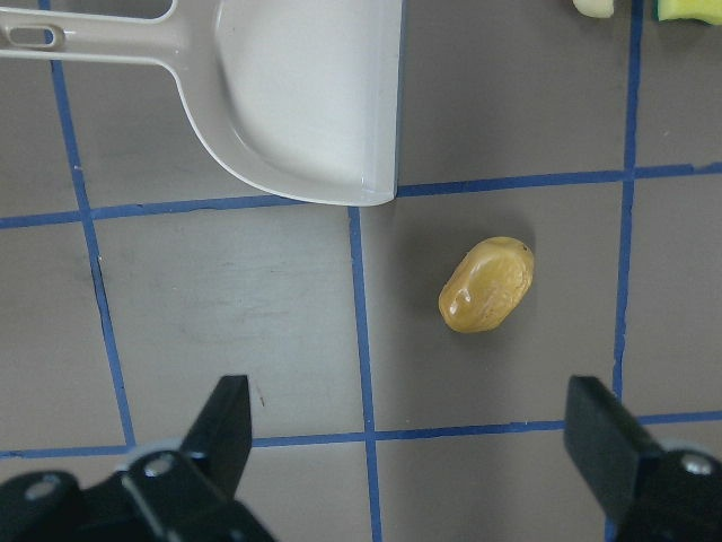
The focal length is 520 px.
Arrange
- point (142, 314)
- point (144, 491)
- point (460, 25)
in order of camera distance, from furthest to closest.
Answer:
point (142, 314) > point (460, 25) > point (144, 491)

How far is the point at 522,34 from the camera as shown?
43.6 centimetres

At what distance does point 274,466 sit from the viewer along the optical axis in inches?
21.22

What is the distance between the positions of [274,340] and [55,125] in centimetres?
27.5

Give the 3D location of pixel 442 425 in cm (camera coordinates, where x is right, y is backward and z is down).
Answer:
(7.6, -51.8, 15.4)

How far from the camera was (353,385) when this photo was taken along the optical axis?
20.27 inches

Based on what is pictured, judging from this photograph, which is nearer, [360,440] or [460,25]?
[460,25]

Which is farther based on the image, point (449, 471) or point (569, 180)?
point (449, 471)

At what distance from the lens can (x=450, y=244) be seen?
1.548ft

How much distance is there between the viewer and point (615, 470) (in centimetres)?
11.6

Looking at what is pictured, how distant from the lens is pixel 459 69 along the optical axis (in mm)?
442

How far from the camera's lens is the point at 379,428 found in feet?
1.725

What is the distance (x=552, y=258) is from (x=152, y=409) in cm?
41.7

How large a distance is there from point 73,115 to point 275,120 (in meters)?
0.182

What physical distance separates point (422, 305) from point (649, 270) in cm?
20.6

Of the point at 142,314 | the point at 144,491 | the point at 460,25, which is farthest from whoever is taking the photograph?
the point at 142,314

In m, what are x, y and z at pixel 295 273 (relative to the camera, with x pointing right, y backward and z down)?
(-0.067, -0.490, 0.004)

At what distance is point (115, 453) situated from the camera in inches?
21.21

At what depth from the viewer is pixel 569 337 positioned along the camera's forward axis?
485 mm

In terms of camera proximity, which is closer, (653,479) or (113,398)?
(653,479)

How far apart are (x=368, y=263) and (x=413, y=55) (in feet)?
0.601

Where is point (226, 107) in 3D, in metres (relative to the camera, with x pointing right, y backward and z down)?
(-0.119, -0.442, -0.137)

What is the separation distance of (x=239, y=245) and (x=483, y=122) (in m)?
0.245
